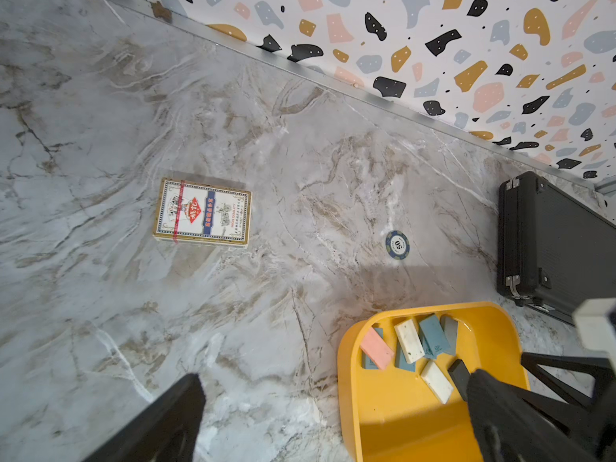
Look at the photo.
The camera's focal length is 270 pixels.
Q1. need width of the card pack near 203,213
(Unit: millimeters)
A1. 56

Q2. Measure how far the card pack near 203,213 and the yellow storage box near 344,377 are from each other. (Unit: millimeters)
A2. 214

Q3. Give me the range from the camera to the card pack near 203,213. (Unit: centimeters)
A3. 27.7

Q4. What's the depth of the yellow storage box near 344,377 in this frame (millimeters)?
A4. 269

